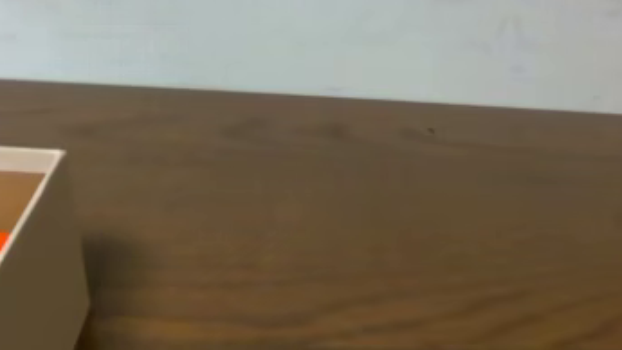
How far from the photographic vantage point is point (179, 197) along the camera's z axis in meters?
0.428

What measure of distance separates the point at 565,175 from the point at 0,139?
0.477 m

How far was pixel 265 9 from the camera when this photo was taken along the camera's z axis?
1.859 ft

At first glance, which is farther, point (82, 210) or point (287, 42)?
point (287, 42)

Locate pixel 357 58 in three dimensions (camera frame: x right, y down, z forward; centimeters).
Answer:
(4.7, -11.6, 59.6)

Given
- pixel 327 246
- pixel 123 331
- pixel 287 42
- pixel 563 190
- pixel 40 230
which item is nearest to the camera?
pixel 40 230

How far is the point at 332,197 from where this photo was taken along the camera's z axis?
44.5cm

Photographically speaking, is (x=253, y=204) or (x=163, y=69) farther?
(x=163, y=69)

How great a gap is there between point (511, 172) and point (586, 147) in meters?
0.109

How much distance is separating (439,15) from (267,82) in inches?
7.10

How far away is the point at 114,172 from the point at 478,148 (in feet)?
1.039

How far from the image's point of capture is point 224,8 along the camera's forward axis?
0.564 meters

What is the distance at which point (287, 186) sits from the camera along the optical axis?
17.82 inches

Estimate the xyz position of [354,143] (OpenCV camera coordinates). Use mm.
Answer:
(38, -27, 526)

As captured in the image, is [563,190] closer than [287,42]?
Yes

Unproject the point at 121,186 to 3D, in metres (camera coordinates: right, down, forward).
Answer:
(-0.141, 0.009, 0.434)

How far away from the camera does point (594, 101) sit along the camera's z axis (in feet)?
2.074

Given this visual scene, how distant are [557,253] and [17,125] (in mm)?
449

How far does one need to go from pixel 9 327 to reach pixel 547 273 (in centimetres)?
32.1

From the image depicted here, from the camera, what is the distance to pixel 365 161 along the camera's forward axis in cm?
49.8

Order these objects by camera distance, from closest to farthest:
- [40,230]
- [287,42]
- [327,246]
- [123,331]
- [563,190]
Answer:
[40,230] → [123,331] → [327,246] → [563,190] → [287,42]

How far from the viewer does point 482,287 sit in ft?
1.209

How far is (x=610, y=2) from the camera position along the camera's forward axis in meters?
0.580
